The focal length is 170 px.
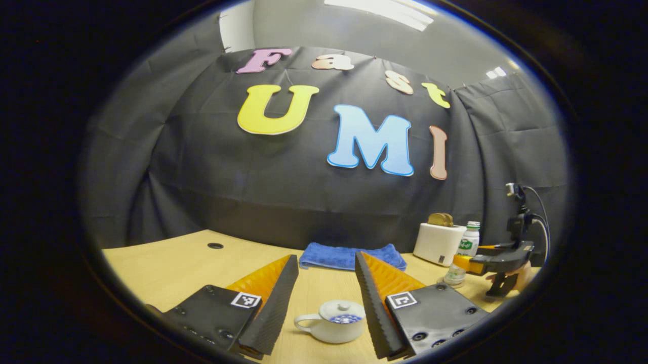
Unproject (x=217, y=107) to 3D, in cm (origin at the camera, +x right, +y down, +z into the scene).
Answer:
(-50.5, -42.7, 55.0)

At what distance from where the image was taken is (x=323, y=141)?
59.4cm

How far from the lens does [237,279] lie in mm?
282

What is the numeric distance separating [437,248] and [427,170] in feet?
1.302

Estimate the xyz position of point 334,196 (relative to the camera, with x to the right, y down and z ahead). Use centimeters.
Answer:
(3.7, 3.9, 58.1)

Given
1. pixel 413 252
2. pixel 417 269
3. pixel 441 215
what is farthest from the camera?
pixel 413 252

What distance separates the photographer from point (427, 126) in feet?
2.185

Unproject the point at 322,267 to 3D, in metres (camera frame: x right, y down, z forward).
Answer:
(-0.005, 0.286, 0.448)

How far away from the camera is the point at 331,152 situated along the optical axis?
1.942ft

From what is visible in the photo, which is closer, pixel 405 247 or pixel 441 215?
pixel 441 215

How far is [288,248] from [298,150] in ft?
1.418

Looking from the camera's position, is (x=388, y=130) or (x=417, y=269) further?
(x=388, y=130)

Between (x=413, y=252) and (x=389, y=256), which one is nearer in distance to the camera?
(x=389, y=256)

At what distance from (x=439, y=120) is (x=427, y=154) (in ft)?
1.070

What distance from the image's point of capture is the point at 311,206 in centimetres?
57.4

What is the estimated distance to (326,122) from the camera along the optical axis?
0.603 meters

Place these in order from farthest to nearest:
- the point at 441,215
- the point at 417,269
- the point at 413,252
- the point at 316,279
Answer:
1. the point at 413,252
2. the point at 441,215
3. the point at 417,269
4. the point at 316,279

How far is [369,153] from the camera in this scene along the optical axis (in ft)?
1.975

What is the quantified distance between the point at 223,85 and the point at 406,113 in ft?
3.218

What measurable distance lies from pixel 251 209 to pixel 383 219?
514mm

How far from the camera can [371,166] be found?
1.961 ft

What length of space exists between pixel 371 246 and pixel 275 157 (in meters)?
0.546

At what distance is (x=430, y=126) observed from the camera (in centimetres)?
67.0
